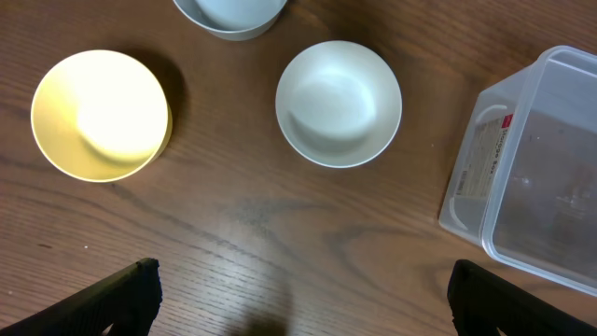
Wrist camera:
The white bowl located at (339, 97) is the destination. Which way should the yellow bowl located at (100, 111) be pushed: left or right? Right.
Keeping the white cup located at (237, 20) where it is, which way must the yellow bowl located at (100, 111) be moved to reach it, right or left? Right.
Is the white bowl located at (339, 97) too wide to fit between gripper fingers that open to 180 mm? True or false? False.
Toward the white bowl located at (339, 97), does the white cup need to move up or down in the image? Down.
